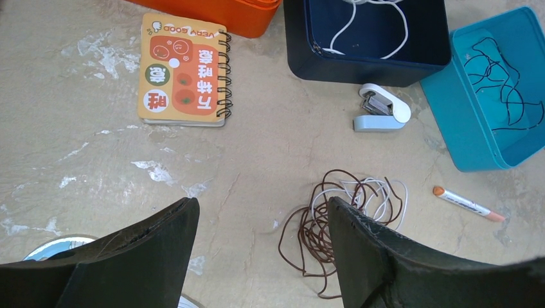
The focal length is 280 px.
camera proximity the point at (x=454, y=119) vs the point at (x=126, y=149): the point at (x=126, y=149)
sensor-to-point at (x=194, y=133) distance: 27.2 centimeters
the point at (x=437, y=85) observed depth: 35.6 centimeters
